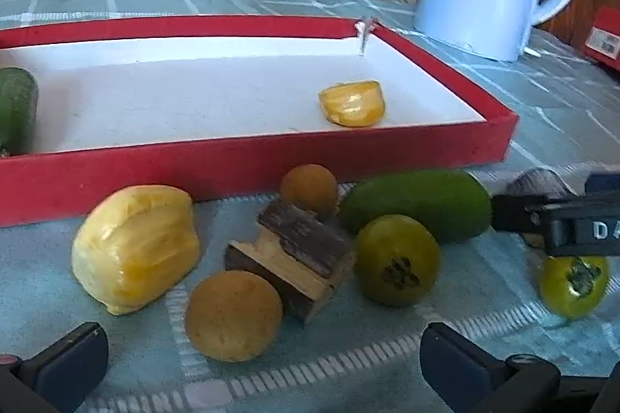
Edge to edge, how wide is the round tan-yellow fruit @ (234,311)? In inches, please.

1.2

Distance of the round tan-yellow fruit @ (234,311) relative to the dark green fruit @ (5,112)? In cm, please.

15.3

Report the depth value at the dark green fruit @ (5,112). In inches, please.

8.5

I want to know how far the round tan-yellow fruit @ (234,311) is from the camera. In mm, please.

153

